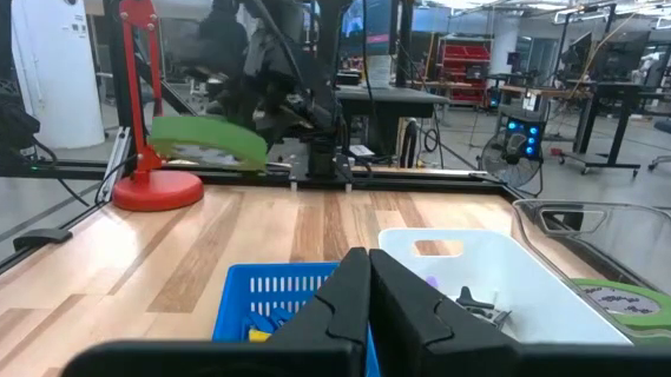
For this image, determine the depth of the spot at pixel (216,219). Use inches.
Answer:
Roughly 23.1 in.
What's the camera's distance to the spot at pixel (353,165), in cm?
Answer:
Roughly 84.3 cm.
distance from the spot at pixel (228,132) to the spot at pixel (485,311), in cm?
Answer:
Roughly 31.3 cm.
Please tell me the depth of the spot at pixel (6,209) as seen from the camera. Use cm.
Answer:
Roughly 231.1 cm.
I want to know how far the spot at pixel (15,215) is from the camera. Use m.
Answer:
Roughly 2.246 m.
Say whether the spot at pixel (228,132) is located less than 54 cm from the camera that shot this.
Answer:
Yes.
